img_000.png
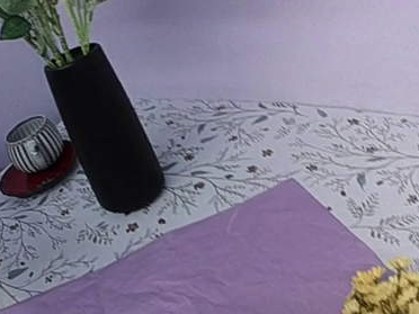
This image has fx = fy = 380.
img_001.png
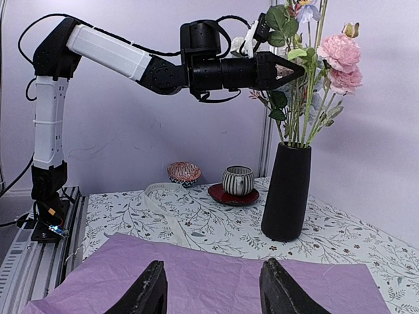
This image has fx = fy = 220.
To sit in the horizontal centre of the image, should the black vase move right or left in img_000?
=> right
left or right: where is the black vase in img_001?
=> right
